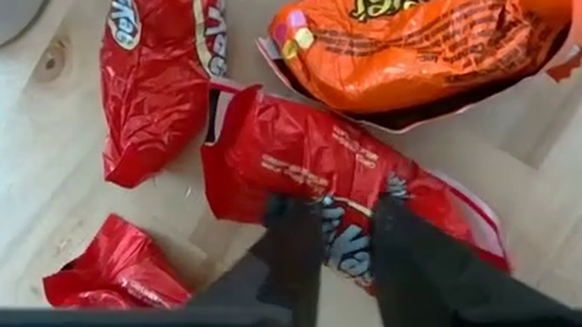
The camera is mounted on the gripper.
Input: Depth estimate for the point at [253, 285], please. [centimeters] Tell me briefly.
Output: The camera is 6.5 centimetres from the point at [253, 285].
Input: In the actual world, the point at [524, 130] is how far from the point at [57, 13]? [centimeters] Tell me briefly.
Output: Roughly 13.0 centimetres.
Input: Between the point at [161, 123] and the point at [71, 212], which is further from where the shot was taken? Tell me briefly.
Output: I think the point at [71, 212].
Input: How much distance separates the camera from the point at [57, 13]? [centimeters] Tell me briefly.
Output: It's 12.8 centimetres away.
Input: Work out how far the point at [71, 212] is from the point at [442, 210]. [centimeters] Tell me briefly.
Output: approx 10.0 centimetres
